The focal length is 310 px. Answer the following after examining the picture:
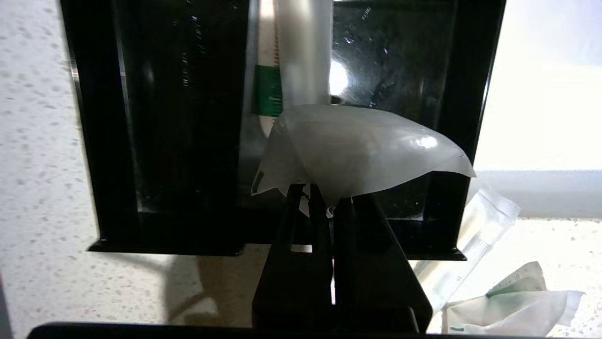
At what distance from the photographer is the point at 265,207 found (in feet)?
0.652

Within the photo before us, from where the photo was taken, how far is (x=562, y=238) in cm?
22.2

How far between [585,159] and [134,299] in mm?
334

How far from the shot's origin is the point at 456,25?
0.171 m

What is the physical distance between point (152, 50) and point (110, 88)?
0.032m

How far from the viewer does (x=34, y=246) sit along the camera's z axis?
0.704 ft

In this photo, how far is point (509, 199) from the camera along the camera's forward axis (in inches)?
8.40

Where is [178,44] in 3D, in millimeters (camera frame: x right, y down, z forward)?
(-72, -73, 176)

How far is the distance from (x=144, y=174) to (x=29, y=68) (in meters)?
0.092

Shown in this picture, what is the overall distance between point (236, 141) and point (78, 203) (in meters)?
0.120

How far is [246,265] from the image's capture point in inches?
8.68

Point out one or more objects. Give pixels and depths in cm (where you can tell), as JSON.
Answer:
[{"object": "frosted white plastic packet", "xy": [357, 150]}, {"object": "green band", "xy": [269, 89]}, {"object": "open black box", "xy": [108, 141], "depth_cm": 17.0}]

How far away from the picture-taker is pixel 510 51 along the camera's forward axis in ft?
0.608

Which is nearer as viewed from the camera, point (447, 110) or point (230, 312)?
point (447, 110)

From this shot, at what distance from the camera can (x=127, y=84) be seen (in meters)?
0.180

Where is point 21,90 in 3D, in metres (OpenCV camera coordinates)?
(-0.173, -0.049, 0.187)

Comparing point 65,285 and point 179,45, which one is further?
point 65,285
